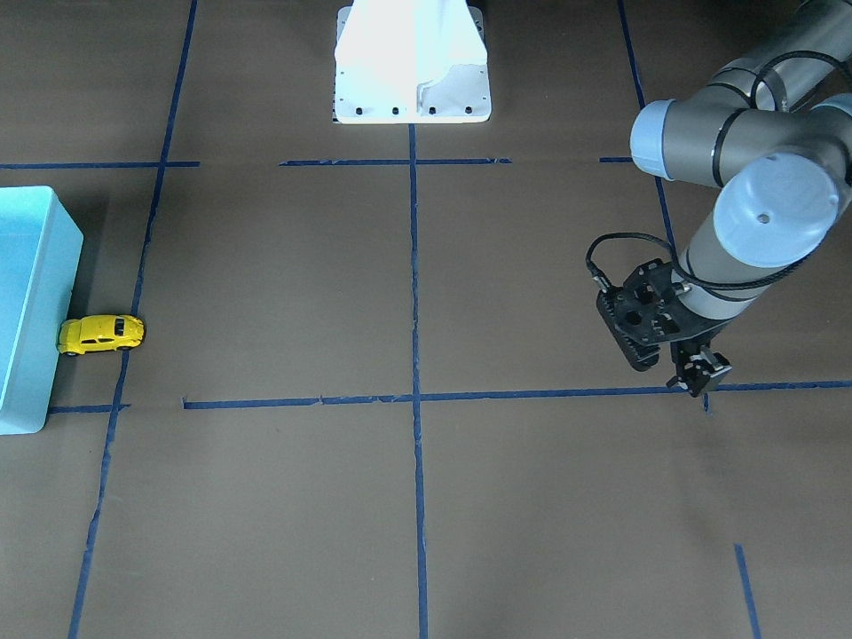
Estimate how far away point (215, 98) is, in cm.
103.1
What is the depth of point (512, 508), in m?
0.780
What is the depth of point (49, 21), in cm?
107.8
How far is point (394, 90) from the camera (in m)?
1.037
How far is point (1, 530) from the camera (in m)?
0.749
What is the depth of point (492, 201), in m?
0.973
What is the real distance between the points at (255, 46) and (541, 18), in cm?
52.3
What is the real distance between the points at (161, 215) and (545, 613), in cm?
78.0
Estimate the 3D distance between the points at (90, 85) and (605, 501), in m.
1.051
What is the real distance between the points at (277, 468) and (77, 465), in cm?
25.2
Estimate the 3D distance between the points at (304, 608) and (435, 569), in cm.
16.0
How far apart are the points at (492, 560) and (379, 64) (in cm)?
81.1
